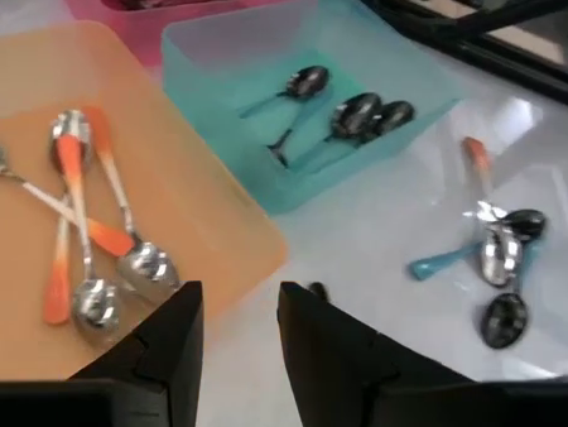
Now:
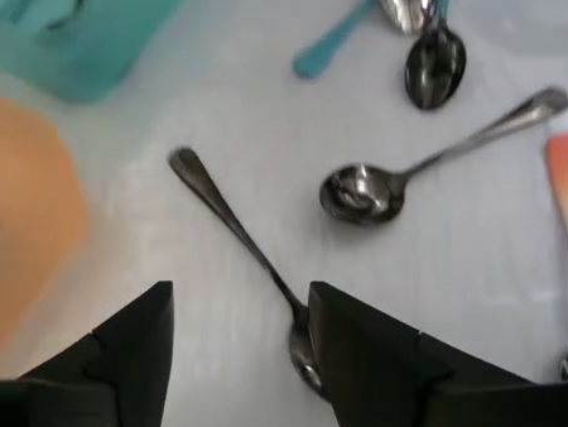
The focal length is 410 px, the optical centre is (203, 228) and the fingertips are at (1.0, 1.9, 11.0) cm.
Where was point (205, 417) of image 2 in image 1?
out of view
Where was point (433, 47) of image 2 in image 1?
[506, 306]
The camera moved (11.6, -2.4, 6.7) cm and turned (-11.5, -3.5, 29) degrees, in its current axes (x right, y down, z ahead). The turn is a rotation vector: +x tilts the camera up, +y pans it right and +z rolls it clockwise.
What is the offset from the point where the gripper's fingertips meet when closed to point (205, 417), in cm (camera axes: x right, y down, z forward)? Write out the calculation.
Match in image 1: out of view, so can't triangulate
Depth ≈ 19.2 cm
Right of the camera = (x - centre x) · depth / focal length = (205 - 203) · 19.2 / 410 = 0.1 cm
Down from the camera = (y - centre y) · depth / focal length = (417 - 228) · 19.2 / 410 = 8.9 cm
From the fingertips = (right, down, depth) - fingertips = (0.1, 8.9, 19.2) - (1.0, 1.9, 11.0) = (-0.9, 7.0, 8.2) cm
Would closing now pinch that exact spot? no
